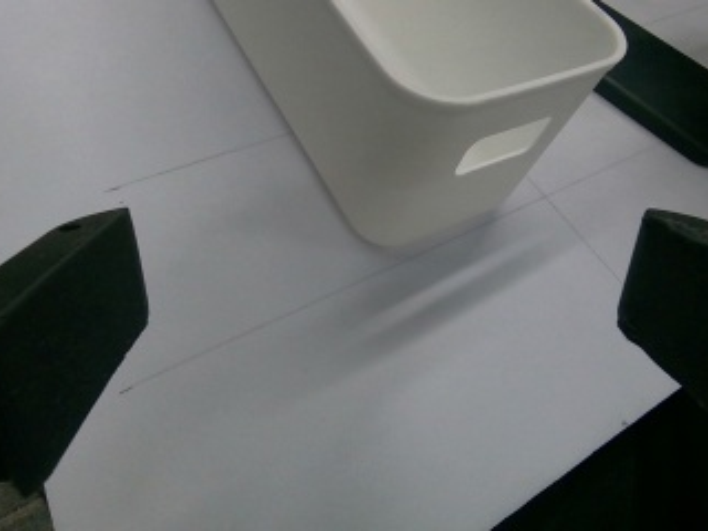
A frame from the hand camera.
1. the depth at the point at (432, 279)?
0.220 m
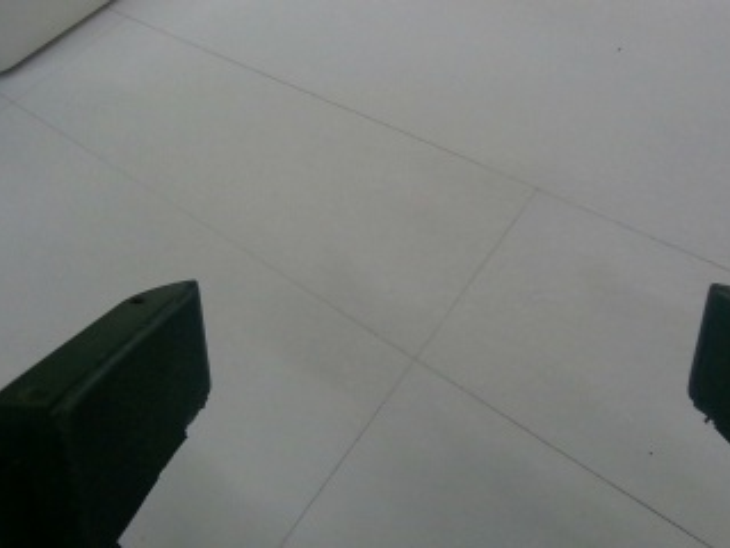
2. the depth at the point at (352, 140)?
0.247 m
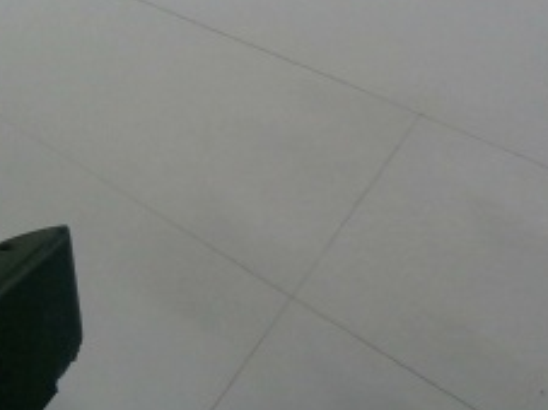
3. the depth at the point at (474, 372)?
0.161 m
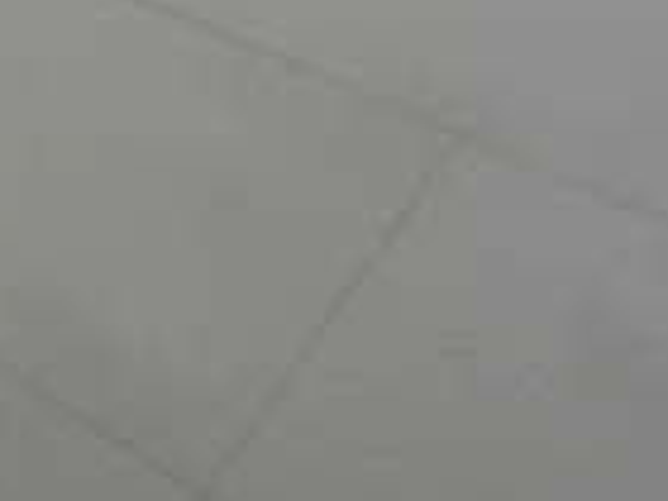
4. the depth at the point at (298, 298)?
0.202 m
